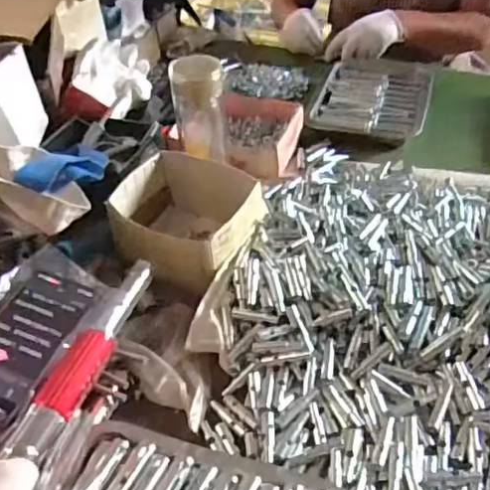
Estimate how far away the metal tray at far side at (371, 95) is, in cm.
97.4
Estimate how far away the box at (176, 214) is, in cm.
68.8
